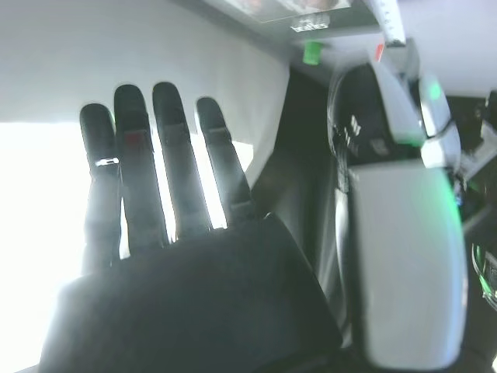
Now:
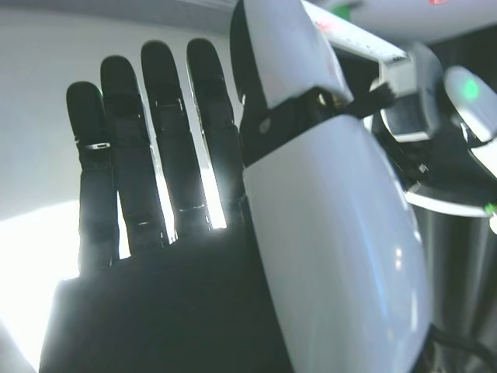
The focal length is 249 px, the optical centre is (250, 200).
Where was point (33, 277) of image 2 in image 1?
[26, 175]
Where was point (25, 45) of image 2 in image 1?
out of view
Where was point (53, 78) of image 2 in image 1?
[90, 15]
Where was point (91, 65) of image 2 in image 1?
[123, 16]
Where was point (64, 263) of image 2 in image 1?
[55, 172]
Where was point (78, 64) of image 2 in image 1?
[114, 11]
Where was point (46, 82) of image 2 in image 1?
[83, 17]
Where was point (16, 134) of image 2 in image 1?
[46, 53]
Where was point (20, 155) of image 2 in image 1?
[45, 71]
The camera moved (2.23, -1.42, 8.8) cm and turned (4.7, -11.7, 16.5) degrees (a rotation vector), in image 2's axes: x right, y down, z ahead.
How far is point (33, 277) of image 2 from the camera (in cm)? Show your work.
In image 1: (26, 175)
Lens distortion: too large to triangulate
Depth by eye ≈ 24.0 cm
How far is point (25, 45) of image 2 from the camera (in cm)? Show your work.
In image 1: out of view, so can't triangulate
Depth by eye ≈ 22.3 cm
